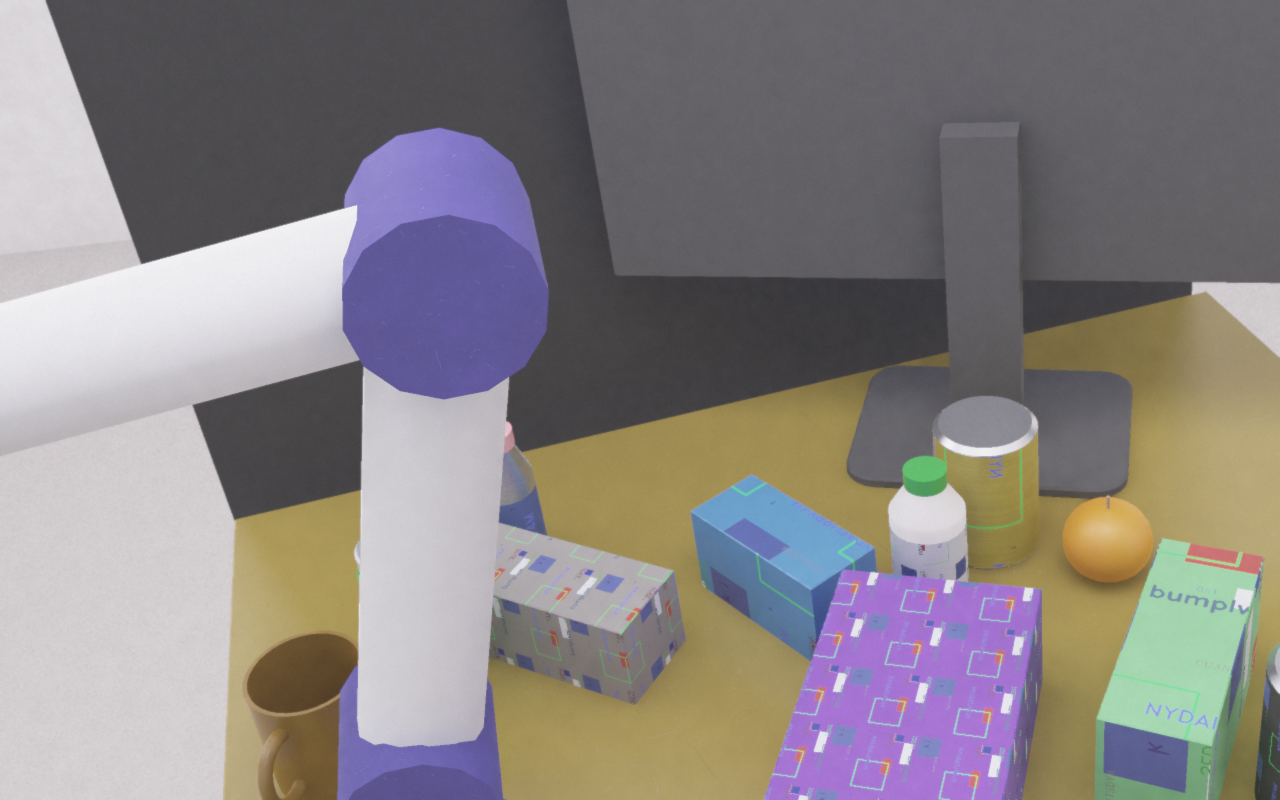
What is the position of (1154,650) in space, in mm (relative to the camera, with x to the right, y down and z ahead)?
(306, 149, 920)

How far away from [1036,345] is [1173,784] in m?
0.571

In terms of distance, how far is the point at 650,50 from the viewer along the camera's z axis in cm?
117.2

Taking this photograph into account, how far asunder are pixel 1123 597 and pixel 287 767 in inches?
23.21

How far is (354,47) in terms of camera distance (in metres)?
1.196

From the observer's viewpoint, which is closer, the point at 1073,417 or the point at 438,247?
the point at 438,247

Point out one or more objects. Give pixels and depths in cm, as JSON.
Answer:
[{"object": "box", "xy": [775, 559], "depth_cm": 107.4}, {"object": "mug", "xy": [303, 734], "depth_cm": 100.4}]

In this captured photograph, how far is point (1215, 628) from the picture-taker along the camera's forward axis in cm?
92.7

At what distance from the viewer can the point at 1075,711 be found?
3.325 feet

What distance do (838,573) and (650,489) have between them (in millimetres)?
268

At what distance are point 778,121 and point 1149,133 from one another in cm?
26.9

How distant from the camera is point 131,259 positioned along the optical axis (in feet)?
13.149

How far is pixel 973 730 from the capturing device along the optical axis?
2.966 ft

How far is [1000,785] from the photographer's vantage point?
2.844 ft

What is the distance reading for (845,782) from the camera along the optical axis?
34.85 inches

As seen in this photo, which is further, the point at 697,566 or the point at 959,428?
the point at 697,566

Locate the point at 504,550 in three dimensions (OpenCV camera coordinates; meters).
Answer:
(-0.099, 0.110, 1.136)
